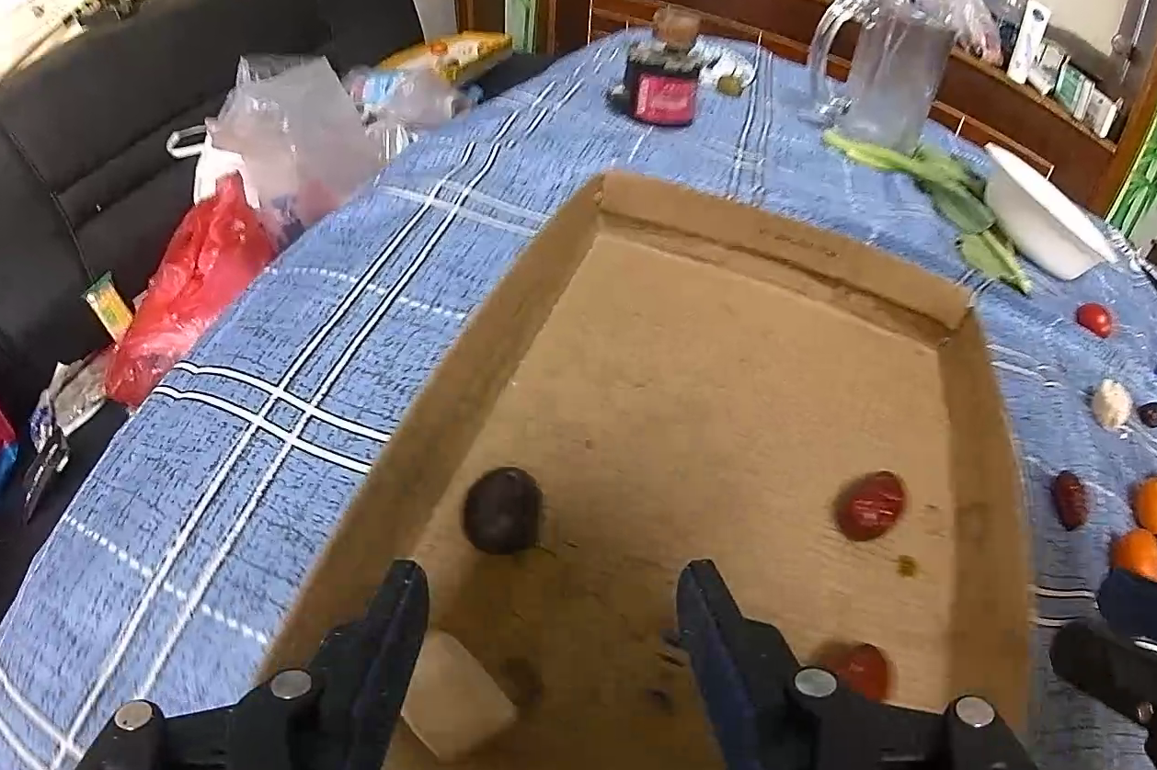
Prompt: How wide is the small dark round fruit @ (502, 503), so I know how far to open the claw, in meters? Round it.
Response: 0.02 m.

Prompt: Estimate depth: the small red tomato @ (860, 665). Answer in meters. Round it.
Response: 0.13 m.

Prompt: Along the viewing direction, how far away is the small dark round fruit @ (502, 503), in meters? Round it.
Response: 0.16 m.

